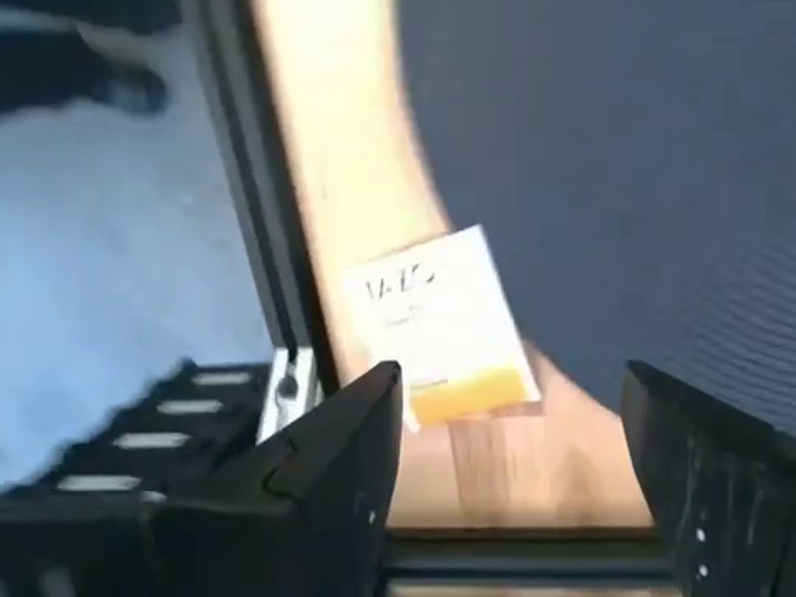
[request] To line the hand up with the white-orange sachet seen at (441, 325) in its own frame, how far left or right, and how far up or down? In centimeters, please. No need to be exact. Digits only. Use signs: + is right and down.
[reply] [-2, 4]
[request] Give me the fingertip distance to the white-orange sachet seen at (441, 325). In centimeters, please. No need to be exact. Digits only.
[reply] 13
